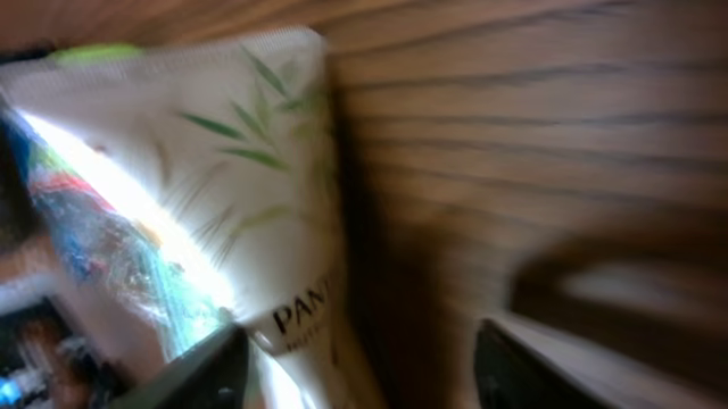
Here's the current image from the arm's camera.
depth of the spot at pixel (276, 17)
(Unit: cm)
11.7 centimetres.
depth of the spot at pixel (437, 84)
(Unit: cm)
9.1 centimetres.
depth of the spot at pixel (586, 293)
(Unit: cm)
8.4 centimetres.
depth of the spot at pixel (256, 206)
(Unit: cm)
9.5 centimetres.
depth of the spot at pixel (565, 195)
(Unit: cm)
8.1 centimetres.
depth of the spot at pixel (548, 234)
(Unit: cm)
8.5 centimetres.
